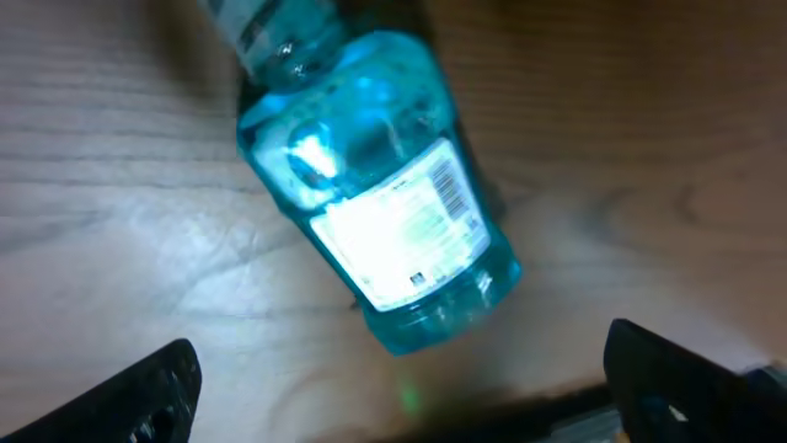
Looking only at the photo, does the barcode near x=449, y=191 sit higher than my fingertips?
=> yes
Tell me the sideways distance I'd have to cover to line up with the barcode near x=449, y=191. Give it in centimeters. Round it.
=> right: 2
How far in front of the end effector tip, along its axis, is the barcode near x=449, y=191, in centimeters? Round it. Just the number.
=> 7
